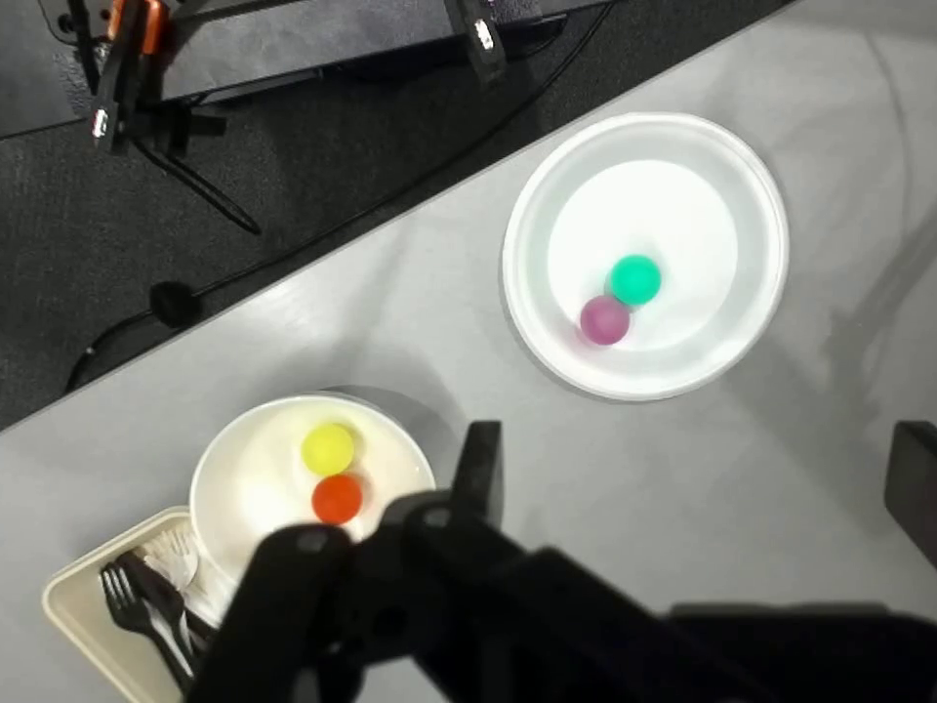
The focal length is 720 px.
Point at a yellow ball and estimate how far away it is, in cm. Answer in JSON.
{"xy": [327, 450], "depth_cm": 55.0}
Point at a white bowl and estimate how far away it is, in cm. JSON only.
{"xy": [652, 186], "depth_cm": 55.7}
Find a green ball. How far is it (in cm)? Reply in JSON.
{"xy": [634, 281], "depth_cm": 54.0}
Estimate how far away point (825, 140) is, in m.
0.56
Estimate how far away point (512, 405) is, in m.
0.60
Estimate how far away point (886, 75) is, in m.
0.56
